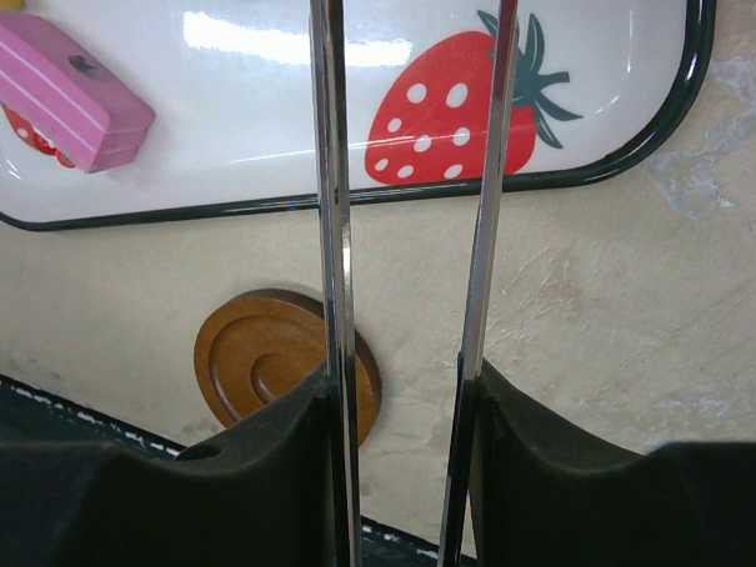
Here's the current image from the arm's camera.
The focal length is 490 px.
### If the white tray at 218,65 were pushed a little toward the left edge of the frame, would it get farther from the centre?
yes

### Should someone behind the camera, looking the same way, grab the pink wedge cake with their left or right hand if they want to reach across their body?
right

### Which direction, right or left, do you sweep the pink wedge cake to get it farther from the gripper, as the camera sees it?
left

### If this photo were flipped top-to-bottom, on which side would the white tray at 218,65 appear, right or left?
left

